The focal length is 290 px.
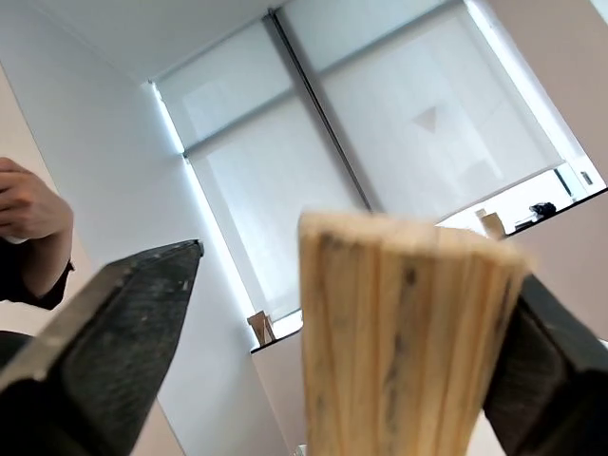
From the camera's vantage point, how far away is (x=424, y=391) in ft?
0.218

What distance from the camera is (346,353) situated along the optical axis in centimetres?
6.8

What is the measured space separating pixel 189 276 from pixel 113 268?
0.069 feet

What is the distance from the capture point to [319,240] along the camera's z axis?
0.210 feet

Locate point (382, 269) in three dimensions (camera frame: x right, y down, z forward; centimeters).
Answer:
(1.5, 0.6, 6.1)

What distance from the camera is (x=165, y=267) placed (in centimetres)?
7.6

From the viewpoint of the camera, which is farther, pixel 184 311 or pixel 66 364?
pixel 184 311

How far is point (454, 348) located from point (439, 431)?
2.3cm

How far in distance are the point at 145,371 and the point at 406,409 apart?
63 millimetres

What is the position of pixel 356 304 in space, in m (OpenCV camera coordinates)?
(0.011, 0.015, 0.065)

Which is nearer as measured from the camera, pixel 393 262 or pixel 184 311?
pixel 393 262

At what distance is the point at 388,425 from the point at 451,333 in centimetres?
2.7

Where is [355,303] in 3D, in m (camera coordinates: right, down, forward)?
(0.011, 0.015, 0.065)

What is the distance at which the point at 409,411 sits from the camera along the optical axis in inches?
2.65

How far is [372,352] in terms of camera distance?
0.217 feet

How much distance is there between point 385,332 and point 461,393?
21mm

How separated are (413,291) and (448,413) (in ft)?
0.102

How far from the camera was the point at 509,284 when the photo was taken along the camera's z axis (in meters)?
0.059

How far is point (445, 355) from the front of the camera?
0.207 feet

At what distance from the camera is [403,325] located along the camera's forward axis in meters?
0.065
